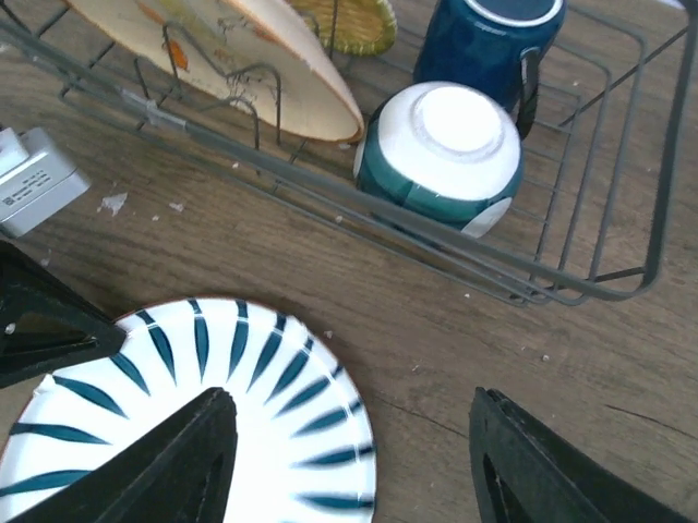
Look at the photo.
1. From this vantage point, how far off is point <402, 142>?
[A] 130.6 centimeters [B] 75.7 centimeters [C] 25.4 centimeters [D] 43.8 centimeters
C
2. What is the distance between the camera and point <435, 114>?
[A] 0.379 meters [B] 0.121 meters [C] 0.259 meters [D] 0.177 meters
C
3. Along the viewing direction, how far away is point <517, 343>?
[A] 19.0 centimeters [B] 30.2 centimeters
B
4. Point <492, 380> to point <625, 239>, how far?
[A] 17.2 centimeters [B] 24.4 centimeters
A
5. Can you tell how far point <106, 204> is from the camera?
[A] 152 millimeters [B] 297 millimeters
B
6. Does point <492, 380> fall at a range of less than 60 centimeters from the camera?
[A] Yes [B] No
A
